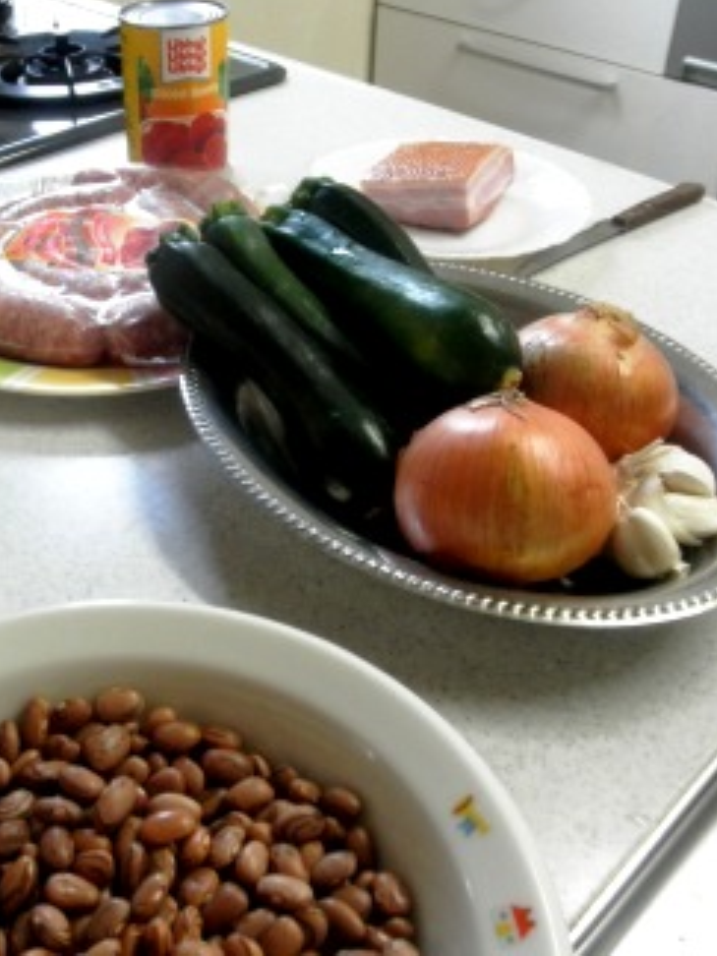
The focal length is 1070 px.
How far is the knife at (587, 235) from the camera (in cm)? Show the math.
Edge pixels: (483, 269), (704, 189)
Real size across the line of sight ≈ 15.6 cm
Size in the image = sqrt((704 - 483)^2 + (269 - 189)^2) = 235 px
Distance from the camera = focal length * real size / size in the image = 1070 * 15.6 / 235 = 71.0 cm
